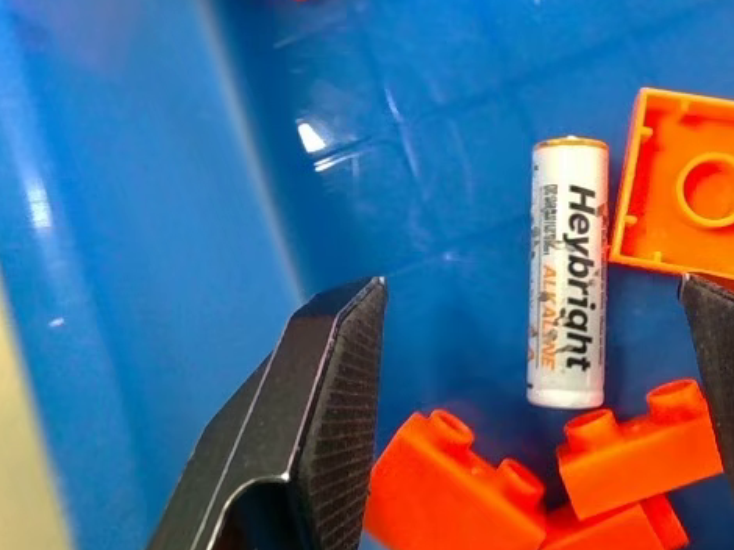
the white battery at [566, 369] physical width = 0.014 metres
